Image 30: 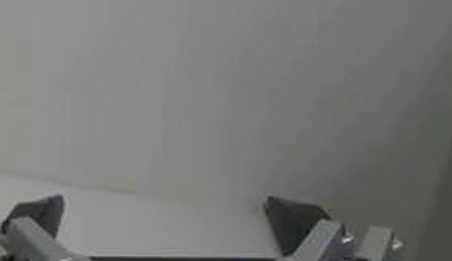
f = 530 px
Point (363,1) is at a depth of 61.4 centimetres.
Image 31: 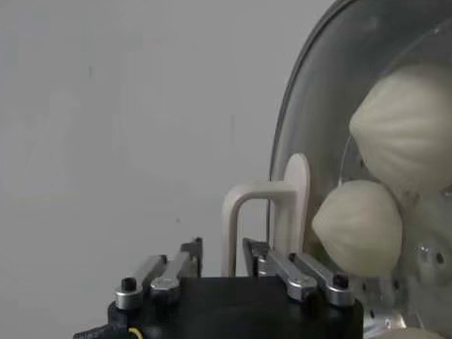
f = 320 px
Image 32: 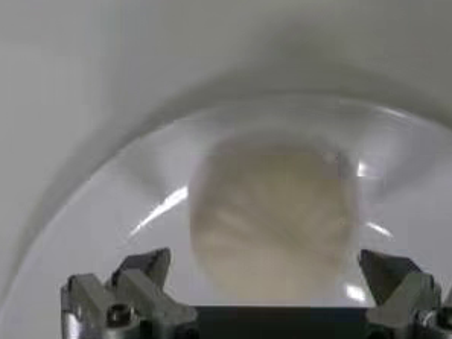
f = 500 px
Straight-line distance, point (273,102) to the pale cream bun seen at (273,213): 5.9 centimetres.
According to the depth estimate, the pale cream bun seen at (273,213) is 26.5 centimetres from the camera.
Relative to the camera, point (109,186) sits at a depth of 25.7 centimetres.
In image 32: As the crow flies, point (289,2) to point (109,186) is 14.2 centimetres.
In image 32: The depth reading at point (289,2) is 27.7 centimetres.
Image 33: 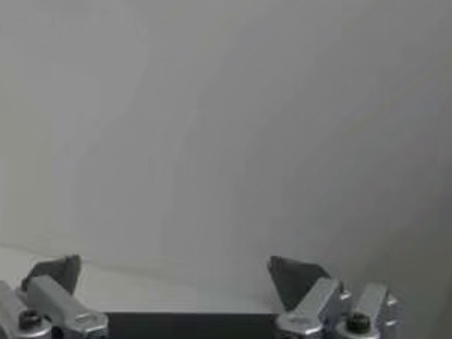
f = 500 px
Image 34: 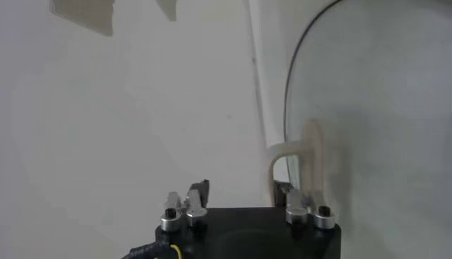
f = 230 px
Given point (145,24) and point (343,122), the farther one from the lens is point (145,24).
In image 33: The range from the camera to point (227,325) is 16.6 centimetres.
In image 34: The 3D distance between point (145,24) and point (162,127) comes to 20.2 centimetres.
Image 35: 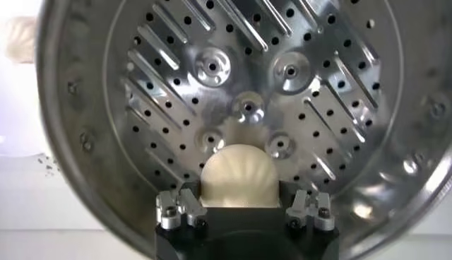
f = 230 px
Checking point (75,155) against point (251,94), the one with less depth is point (75,155).
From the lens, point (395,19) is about 18.4 centimetres away.
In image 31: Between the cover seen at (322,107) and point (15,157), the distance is 43.9 centimetres.
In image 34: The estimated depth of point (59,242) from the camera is 49.5 centimetres.
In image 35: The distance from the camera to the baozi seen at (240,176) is 22.1 centimetres.
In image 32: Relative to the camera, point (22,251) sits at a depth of 28.4 centimetres.
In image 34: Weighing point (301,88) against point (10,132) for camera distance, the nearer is point (301,88).
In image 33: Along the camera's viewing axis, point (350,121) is 59.0 centimetres out.
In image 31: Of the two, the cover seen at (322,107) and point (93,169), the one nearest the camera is the cover seen at (322,107).
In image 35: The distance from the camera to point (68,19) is 15.1 centimetres.
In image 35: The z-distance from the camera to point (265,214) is 15.8 centimetres.
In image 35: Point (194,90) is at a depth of 22.2 centimetres.
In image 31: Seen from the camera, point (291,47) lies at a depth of 49.1 centimetres.
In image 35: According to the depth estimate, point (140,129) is 24.0 centimetres from the camera.
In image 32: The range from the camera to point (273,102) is 24.9 centimetres.
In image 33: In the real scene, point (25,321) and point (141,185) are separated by 45.9 centimetres, point to point.
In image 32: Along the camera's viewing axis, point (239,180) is 26.2 centimetres out.
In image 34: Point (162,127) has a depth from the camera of 47.7 centimetres.
